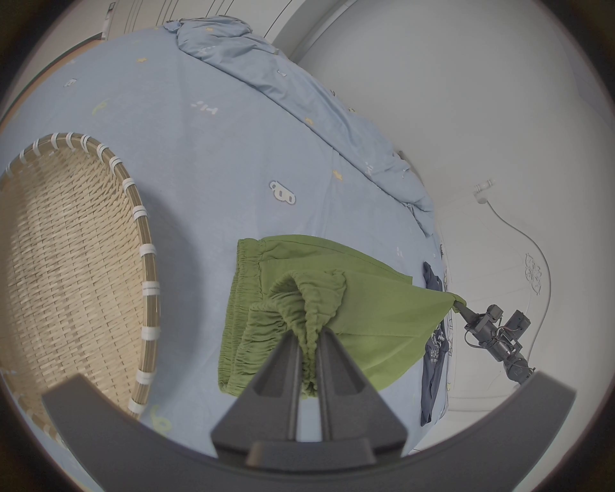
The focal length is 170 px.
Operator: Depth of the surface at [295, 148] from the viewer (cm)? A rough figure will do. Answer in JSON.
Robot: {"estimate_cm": 33}
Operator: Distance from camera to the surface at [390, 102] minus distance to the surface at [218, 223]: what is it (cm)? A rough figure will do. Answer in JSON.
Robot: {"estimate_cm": 77}
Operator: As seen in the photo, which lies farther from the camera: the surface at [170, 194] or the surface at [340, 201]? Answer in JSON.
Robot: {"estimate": "surface at [340, 201]"}
